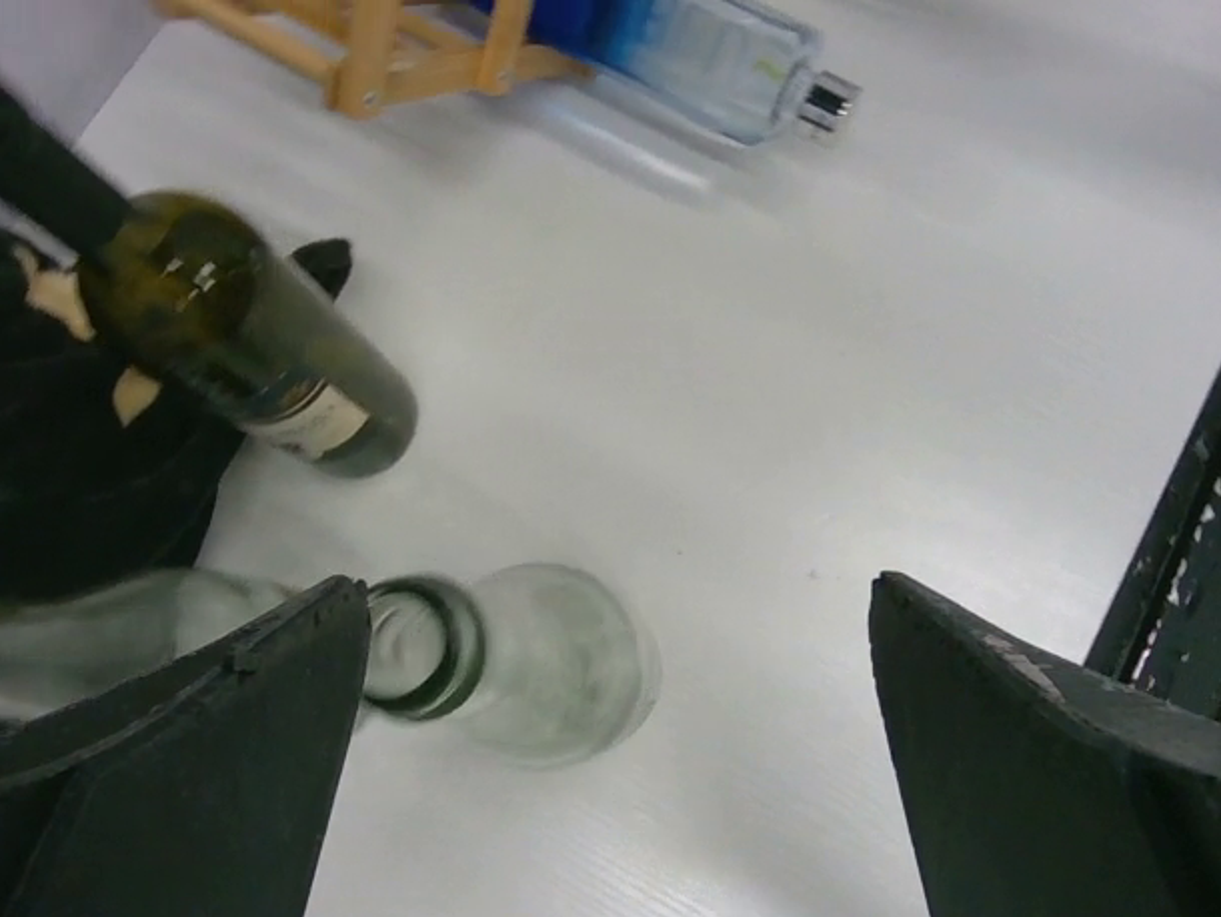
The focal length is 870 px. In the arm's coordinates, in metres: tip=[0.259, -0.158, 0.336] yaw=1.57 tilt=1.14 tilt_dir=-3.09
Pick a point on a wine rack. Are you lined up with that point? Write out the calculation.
Wine rack: pixel (391, 59)
Spot straight below the gripper: (698, 668)
Error right in the image: about -0.119 m
Error up in the image: about 0.258 m
Image right, in the arm's axes = (cos(yaw), sin(yaw)) = (cos(1.57), sin(1.57)) = (0.001, 1.000)
Image up, in the arm's axes = (-sin(yaw), cos(yaw)) = (-1.000, 0.001)
Move = error right * image right + error up * image up = -0.119 * (0.001, 1.000) + 0.258 * (-1.000, 0.001) = (-0.258, -0.119) m
New position = tip + move = (0.259, -0.158) + (-0.258, -0.119) = (0.001, -0.277) m
Length of the move = sqrt((-0.258)^2 + (-0.119)^2) = 0.284 m
Lined up (within 0.02 m)? 0.284 >= 0.02, so no
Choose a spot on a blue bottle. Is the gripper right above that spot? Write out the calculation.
Blue bottle: pixel (715, 55)
Spot straight below the gripper: (698, 668)
Error right in the image: about 0.024 m
Error up in the image: about 0.326 m
Image right, in the arm's axes = (cos(yaw), sin(yaw)) = (cos(1.57), sin(1.57)) = (0.001, 1.000)
Image up, in the arm's axes = (-sin(yaw), cos(yaw)) = (-1.000, 0.001)
Move = error right * image right + error up * image up = 0.024 * (0.001, 1.000) + 0.326 * (-1.000, 0.001) = (-0.326, 0.024) m
New position = tip + move = (0.259, -0.158) + (-0.326, 0.024) = (-0.067, -0.134) m
Length of the move = sqrt((-0.326)^2 + 0.024^2) = 0.327 m
Lined up (within 0.02 m)? 0.327 >= 0.02, so no
